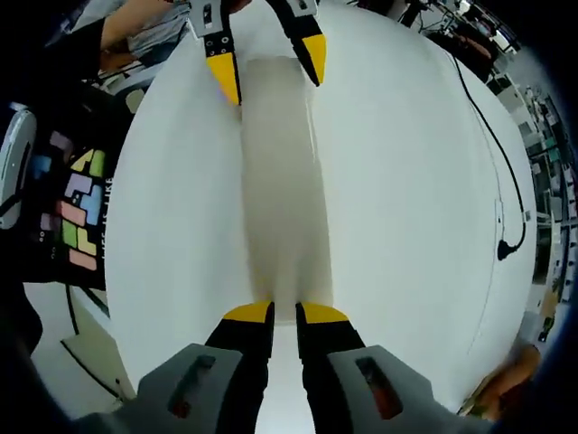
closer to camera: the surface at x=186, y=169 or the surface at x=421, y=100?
the surface at x=186, y=169
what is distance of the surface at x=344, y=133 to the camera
0.165 m
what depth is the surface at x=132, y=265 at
0.142 m
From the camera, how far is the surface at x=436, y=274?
0.156 m
